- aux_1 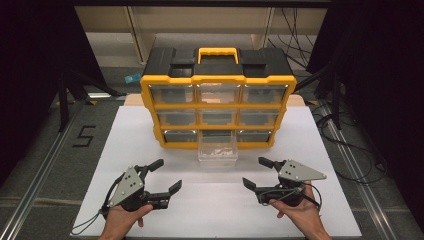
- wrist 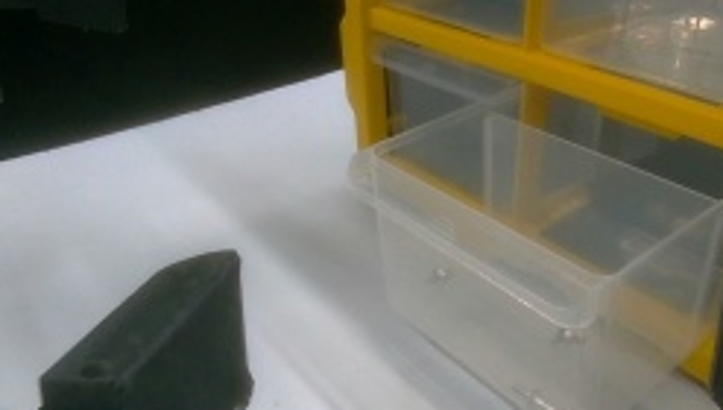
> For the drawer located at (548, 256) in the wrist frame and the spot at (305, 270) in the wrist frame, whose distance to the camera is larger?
spot at (305, 270) in the wrist frame
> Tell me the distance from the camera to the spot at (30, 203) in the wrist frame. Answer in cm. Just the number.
45.7
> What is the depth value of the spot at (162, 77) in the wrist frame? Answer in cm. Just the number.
57.6
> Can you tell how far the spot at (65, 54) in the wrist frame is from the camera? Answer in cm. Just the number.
53.1
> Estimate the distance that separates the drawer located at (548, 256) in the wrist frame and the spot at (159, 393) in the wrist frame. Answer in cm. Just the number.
14.4
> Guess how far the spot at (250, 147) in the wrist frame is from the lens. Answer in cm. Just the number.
51.1
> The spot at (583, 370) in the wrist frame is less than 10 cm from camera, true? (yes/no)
No.
